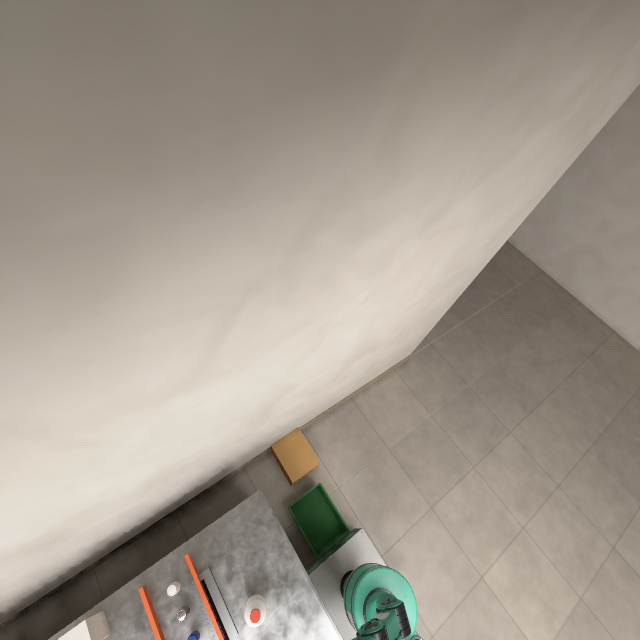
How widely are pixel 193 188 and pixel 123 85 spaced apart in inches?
6.84

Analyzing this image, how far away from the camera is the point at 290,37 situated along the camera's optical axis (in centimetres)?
47.2

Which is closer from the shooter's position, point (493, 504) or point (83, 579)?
point (83, 579)

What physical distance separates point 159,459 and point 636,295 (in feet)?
17.46

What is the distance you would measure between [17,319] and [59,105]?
36.7 centimetres

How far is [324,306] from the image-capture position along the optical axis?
4.156 feet

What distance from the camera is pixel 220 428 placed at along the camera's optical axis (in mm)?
1670

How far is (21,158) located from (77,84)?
0.11 m

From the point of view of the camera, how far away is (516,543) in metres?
2.89

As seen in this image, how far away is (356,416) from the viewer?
10.759 ft

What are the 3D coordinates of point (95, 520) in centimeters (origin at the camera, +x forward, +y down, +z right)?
(162.5, 97.8, -109.5)

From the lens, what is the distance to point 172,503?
2344 millimetres

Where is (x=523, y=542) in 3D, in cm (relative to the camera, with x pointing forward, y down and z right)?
(290.4, 194.0, 177.4)

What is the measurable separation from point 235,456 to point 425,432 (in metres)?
1.89

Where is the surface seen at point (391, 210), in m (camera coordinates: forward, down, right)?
(1.010, -0.332, 0.217)

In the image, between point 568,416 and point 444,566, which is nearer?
point 444,566

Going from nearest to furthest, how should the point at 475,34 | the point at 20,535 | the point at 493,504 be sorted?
the point at 475,34 → the point at 20,535 → the point at 493,504

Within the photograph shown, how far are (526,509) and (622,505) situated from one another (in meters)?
1.03

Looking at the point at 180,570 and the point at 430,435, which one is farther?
the point at 430,435

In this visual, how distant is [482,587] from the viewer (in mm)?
2685

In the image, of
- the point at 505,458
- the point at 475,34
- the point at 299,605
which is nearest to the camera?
the point at 475,34

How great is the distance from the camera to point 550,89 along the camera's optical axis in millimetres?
1013

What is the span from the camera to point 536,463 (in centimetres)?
329.6
